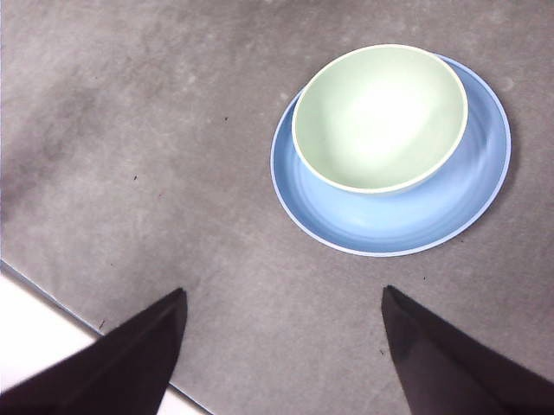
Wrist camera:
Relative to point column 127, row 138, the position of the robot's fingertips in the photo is lower.
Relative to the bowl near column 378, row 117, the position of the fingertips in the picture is lower.
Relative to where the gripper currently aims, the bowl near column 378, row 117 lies 0.092 m to the right and 0.016 m up.
